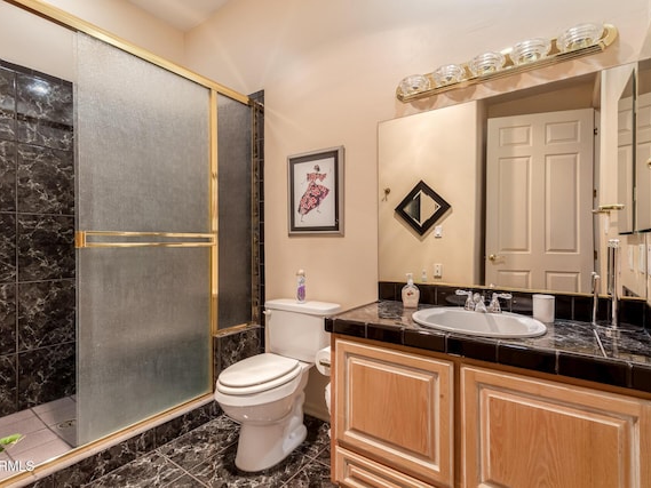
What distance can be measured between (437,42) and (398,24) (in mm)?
267

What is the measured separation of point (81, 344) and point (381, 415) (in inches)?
55.6

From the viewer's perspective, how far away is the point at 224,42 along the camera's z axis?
8.86 ft

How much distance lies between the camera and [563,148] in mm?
1482

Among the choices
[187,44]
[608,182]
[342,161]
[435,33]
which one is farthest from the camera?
[187,44]

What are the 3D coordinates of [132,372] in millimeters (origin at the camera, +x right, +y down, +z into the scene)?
(-1034, 684, 1799)

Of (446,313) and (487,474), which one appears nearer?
(487,474)

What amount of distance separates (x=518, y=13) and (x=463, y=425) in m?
1.75

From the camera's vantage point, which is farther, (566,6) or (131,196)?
(131,196)

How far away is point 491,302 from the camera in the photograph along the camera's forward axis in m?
1.55

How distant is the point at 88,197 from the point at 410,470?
184cm

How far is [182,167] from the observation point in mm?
2056

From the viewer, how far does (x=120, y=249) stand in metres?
1.75

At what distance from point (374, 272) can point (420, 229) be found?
0.37 metres

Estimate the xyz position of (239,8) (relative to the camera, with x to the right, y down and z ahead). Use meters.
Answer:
(-0.66, -1.81, 2.60)

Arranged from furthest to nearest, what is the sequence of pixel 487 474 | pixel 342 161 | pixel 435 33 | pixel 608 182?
pixel 342 161, pixel 435 33, pixel 608 182, pixel 487 474

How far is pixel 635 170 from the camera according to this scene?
1.28 m

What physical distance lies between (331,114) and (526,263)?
54.8 inches

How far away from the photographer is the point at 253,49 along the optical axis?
8.31 feet

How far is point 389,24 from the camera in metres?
1.91

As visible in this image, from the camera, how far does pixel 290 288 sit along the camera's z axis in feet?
7.77

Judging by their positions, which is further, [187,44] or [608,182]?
[187,44]

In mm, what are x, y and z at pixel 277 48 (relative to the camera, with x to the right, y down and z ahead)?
(-342, -1382, 2402)
